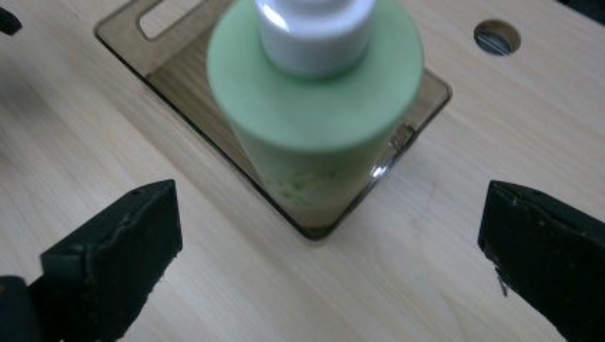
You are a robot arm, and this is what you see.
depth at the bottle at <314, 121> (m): 0.109
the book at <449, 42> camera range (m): not in the image
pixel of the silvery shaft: not in view
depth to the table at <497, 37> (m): 0.341
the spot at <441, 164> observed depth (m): 0.291
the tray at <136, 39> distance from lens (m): 0.294
